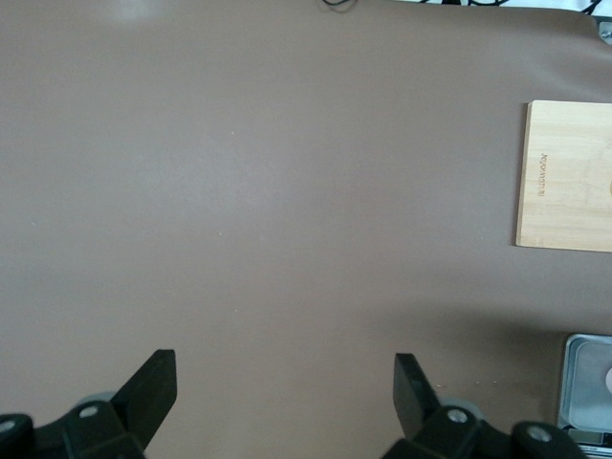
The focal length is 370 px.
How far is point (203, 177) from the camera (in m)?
0.648
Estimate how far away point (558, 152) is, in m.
0.606
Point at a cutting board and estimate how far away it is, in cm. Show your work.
Location: (566, 184)
Opposite edges: (563, 248), (570, 102)
Size in pixels = √((570 − 563)² + (248 − 102)²) = 146 px
True size ≈ 24.1 cm
Depth = focal length × true size / size in pixels = 370 × 24.1 / 146 = 61.1 cm
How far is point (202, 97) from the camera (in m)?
0.643
